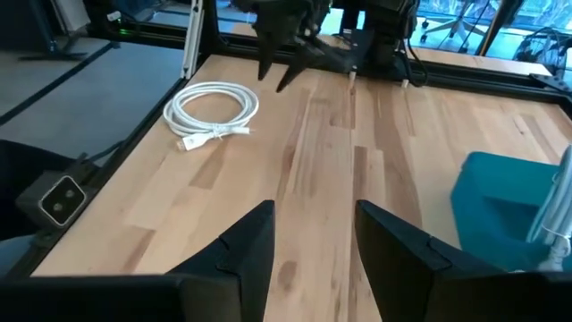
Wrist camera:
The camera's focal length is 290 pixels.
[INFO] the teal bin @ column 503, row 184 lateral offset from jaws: right 26.9cm
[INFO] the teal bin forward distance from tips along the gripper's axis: 25.0cm
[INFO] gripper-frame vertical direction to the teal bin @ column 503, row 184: down
